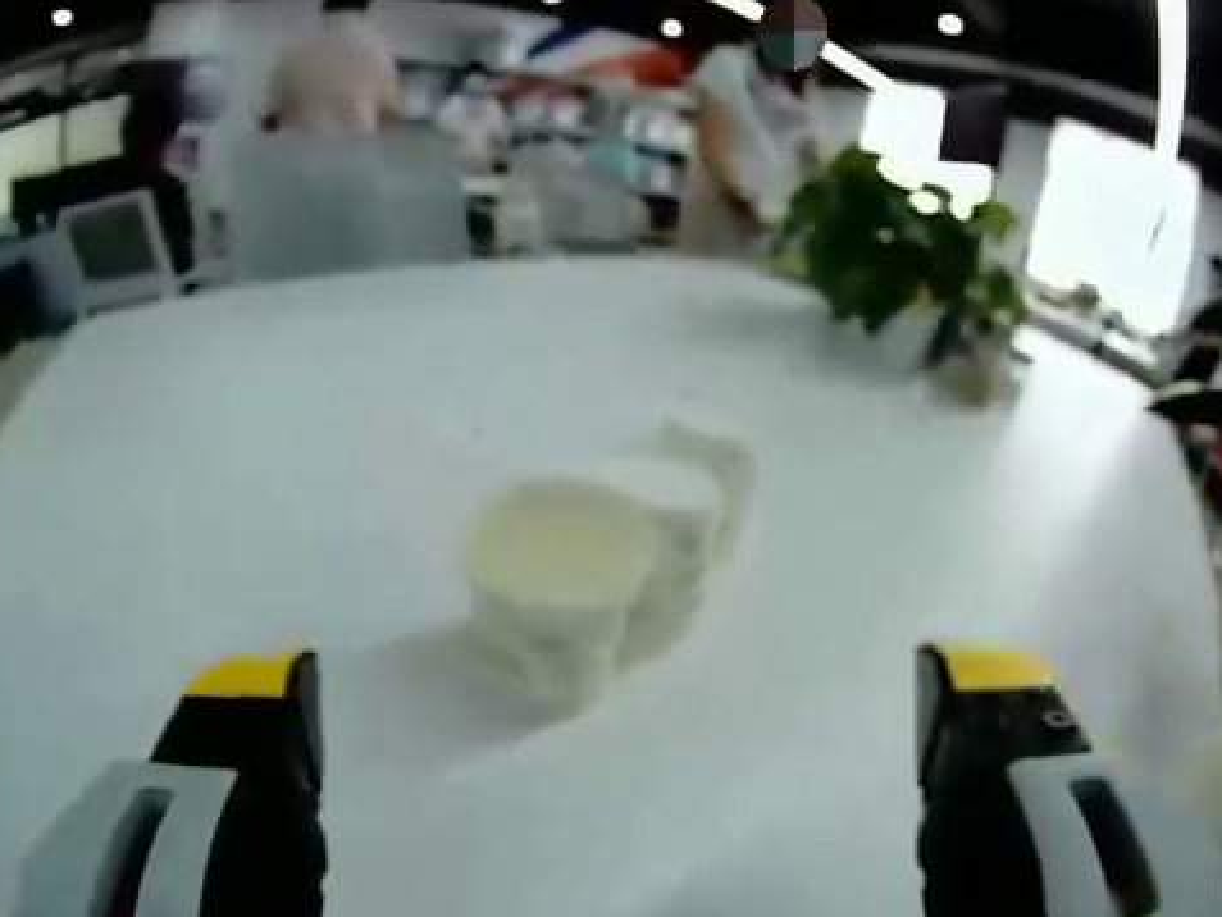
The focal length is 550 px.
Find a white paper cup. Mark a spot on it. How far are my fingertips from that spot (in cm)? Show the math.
Where the fingertips would meet: at (594, 634), depth ≈ 12.4 cm
White paper cup: at (562, 549), depth ≈ 19.9 cm
Forward = object depth − fingertip depth = 19.9 − 12.4 = 7.5 cm
Right of the fingertips ≈ -1.3 cm
Down from the fingertips ≈ -0.4 cm
Total distance = √(forward² + right² + down²) = √(7.5² + (-1.3)² + (-0.4)²) = 7.6 cm
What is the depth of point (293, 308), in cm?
64.7
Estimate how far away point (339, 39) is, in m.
1.493
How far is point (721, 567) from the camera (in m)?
0.314
